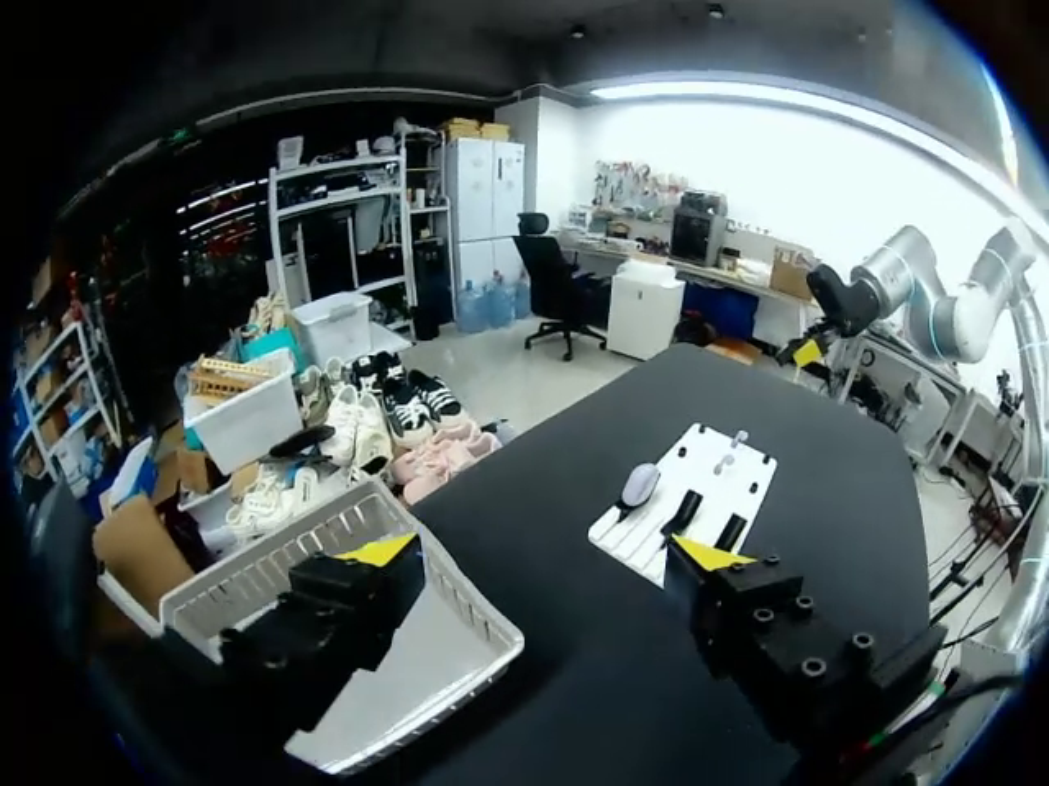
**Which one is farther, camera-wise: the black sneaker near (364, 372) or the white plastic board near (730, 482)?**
black sneaker

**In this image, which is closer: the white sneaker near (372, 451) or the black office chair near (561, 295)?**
white sneaker

